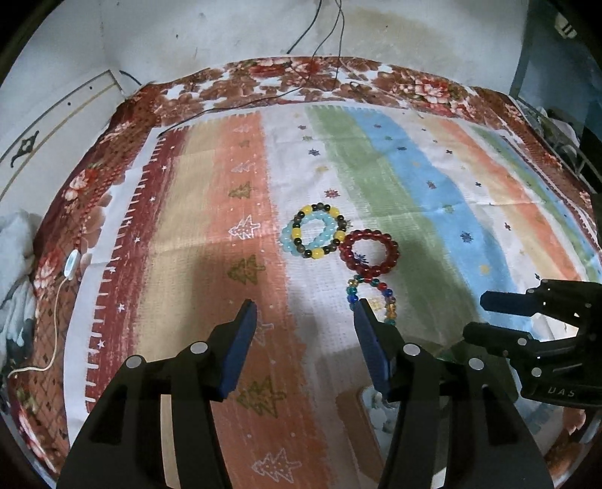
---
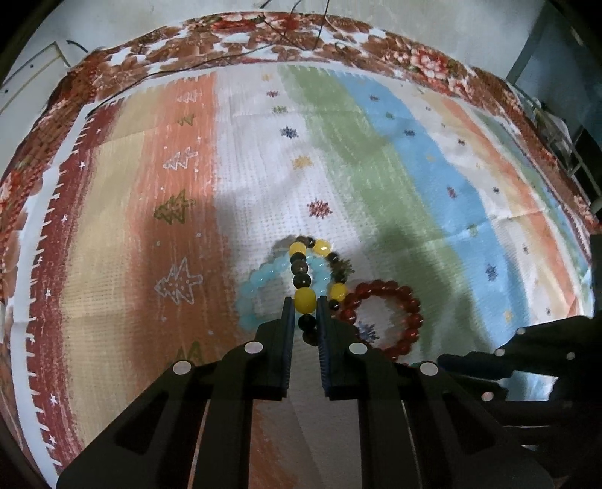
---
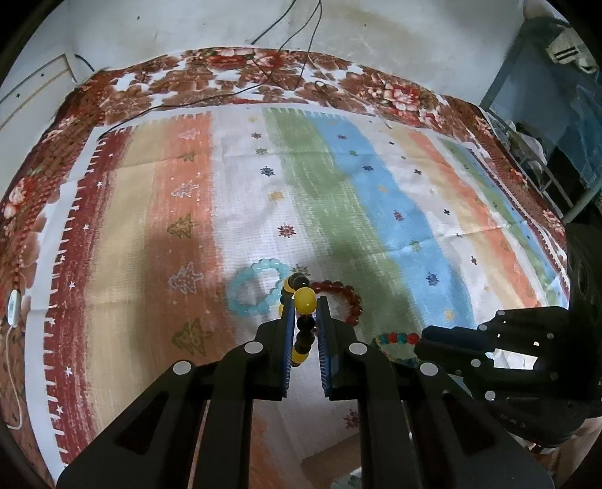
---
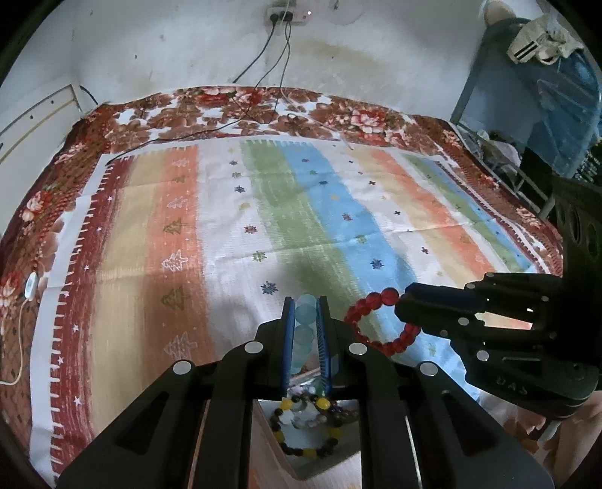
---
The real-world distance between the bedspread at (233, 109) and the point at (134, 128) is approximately 14.7 inches.
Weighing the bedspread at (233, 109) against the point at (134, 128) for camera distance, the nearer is the point at (134, 128).
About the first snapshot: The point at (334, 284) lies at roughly 9.8 inches from the camera.
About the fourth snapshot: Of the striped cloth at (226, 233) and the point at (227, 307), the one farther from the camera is the striped cloth at (226, 233).
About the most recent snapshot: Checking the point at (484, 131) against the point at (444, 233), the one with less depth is the point at (444, 233).
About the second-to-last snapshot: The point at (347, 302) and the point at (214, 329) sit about 5.9 inches from each other.
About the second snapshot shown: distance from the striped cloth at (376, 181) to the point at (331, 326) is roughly 7.8 inches
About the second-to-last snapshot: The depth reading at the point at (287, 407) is 7.0 inches.
